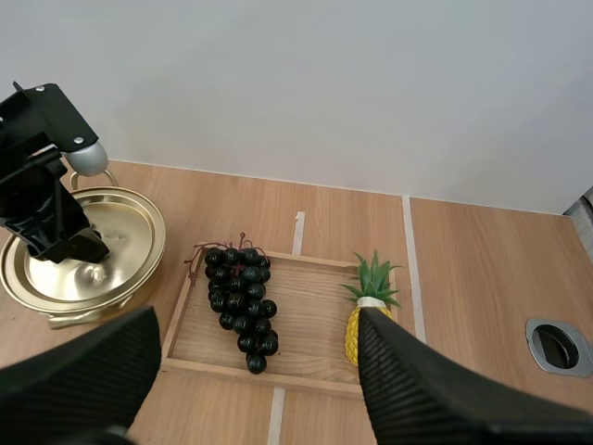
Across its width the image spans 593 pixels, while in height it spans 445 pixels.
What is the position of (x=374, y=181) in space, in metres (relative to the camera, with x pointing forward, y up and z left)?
(0.557, 0.070, -0.118)

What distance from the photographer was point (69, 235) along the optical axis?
0.31 m

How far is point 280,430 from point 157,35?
45.1cm

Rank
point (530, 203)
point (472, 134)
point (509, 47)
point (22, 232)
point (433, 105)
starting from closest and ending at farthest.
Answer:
point (22, 232), point (509, 47), point (433, 105), point (472, 134), point (530, 203)

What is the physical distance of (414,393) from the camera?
7.2cm

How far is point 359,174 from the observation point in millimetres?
550

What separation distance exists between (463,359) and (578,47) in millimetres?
360

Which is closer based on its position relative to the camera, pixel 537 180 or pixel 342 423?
pixel 342 423

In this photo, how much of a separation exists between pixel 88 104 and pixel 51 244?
0.940 feet

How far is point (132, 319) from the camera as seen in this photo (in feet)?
0.33

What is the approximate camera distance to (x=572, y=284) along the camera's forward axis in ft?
1.63

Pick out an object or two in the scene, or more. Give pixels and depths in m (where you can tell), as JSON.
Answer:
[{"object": "pot", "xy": [120, 222], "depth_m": 0.424}, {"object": "pineapple", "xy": [352, 339]}]

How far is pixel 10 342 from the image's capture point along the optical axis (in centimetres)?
40.2

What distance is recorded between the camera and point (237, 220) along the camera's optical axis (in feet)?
1.72

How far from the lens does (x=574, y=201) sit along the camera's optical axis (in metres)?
0.55

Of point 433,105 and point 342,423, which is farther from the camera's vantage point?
point 433,105

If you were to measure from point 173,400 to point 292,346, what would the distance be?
13.8cm

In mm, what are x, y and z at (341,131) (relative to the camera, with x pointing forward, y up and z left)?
(486, 129, -58)
